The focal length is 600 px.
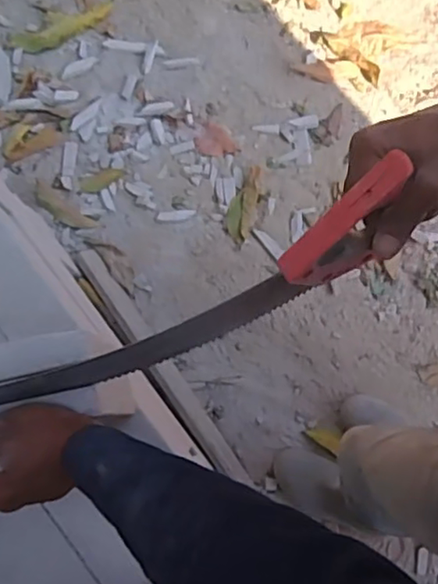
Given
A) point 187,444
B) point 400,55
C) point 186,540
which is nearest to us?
point 186,540

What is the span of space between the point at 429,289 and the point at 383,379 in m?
0.229

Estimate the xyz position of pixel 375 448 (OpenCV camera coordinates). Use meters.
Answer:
(0.200, 0.199, 0.736)

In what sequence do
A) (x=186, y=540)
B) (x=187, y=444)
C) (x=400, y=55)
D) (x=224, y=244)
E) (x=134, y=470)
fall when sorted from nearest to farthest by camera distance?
(x=186, y=540) → (x=134, y=470) → (x=187, y=444) → (x=224, y=244) → (x=400, y=55)

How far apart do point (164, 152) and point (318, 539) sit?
3.786 feet

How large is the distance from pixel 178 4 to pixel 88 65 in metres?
0.262

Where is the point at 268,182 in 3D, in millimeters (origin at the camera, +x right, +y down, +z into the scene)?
(114, -236, 1347)

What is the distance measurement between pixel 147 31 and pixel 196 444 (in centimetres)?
94.0

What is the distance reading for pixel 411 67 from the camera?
144.4 cm

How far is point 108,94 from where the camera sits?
1.410m

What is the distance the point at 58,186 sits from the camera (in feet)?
4.379

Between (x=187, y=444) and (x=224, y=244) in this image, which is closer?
(x=187, y=444)

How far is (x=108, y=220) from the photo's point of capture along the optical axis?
4.323 feet

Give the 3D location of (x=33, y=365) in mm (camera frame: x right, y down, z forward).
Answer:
(-150, 63, 506)

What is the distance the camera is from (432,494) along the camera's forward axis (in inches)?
23.16

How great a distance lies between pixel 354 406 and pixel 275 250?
377mm

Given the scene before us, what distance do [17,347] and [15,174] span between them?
922mm

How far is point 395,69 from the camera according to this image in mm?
1447

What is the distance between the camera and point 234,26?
147.3 centimetres

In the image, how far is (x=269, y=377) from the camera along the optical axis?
126.9 cm

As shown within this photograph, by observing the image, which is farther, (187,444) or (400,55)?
(400,55)

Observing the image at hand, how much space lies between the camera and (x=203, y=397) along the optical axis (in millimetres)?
1249
